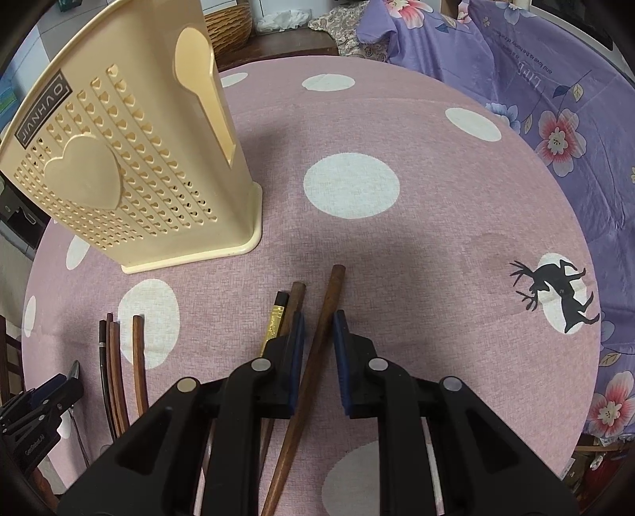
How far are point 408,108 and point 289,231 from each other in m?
0.20

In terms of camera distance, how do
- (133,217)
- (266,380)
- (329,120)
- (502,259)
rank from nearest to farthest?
(266,380) → (133,217) → (502,259) → (329,120)

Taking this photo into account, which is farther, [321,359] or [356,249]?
[356,249]

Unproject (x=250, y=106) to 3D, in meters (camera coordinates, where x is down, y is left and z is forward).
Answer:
(-0.184, 0.084, 0.252)

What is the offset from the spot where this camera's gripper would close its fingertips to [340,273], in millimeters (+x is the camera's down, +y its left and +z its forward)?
(-27, -12, 11)

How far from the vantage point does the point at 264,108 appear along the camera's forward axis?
0.24 metres

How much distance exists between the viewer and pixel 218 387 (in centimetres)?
7.0

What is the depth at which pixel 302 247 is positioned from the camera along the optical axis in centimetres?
15.2

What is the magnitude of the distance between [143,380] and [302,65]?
0.46 m

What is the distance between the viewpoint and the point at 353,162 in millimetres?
184

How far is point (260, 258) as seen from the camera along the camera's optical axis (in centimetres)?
15.2

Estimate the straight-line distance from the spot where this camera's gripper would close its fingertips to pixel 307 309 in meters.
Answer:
0.01

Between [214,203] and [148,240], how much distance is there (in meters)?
0.06

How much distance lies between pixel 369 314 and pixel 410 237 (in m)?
0.06

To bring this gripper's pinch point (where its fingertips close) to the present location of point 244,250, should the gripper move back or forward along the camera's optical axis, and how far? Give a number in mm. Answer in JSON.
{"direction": "forward", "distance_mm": 23}

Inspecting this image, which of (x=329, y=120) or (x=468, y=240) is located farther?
(x=329, y=120)

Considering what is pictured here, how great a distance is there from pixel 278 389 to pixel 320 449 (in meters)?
0.07

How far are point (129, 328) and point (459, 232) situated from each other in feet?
0.82

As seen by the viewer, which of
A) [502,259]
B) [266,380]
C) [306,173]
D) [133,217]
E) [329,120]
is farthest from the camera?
[329,120]

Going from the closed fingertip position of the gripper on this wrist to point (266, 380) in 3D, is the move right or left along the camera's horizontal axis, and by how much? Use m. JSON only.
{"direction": "left", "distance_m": 0.018}

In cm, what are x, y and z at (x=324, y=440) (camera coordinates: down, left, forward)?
(9.5, -0.3, 9.9)

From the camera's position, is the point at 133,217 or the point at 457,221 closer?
the point at 133,217

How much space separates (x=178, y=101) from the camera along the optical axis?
63 mm

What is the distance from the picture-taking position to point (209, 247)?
0.490ft

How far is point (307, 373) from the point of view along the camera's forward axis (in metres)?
0.12

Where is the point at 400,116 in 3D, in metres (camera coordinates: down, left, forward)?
(-0.145, -0.085, 0.213)

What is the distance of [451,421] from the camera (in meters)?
0.05
